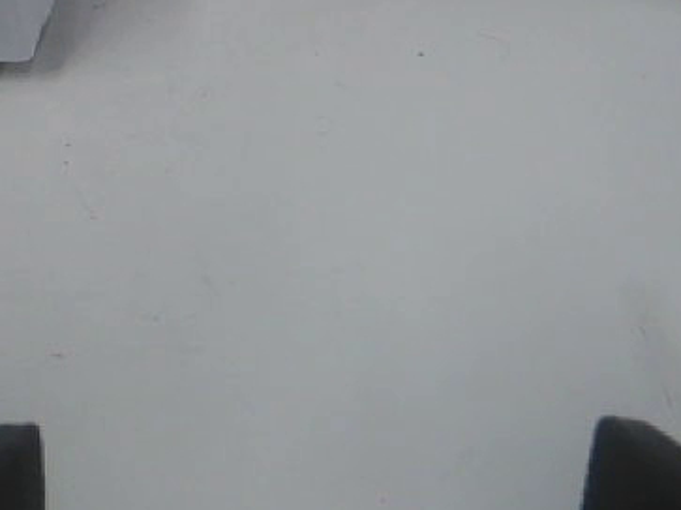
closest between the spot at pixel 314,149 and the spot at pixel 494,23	The spot at pixel 314,149
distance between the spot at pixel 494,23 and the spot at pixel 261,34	143 mm
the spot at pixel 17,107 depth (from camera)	505 mm
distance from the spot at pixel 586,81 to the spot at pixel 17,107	319 mm
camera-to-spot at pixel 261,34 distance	557 mm
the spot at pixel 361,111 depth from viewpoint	517 mm
